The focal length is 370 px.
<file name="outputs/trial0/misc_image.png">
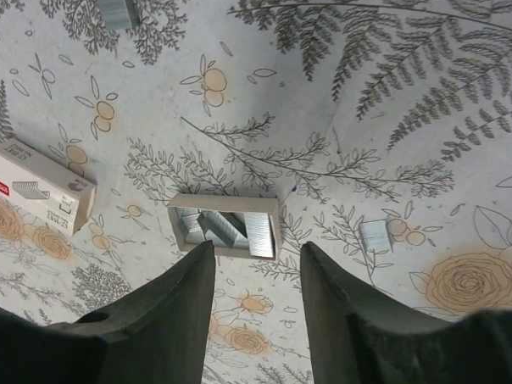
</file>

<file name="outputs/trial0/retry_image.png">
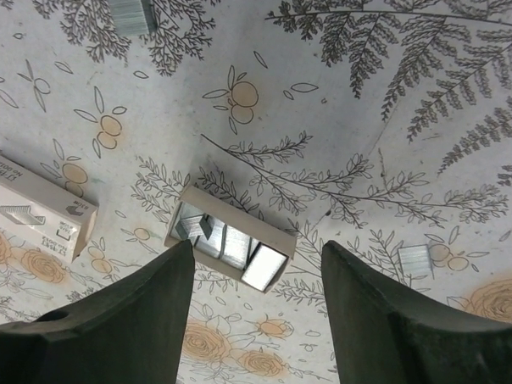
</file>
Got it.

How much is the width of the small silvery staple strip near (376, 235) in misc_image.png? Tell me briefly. Something like 1.3 centimeters.
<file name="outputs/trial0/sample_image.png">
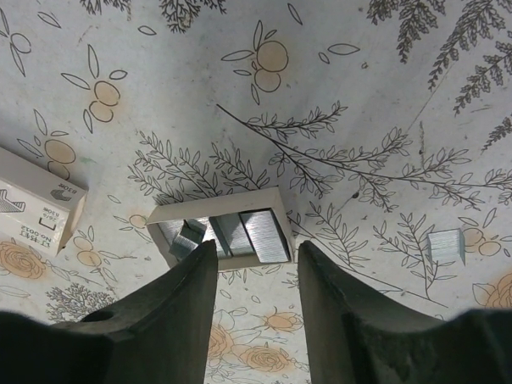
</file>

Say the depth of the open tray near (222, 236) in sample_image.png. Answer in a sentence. I'd estimate 15.1 centimeters.
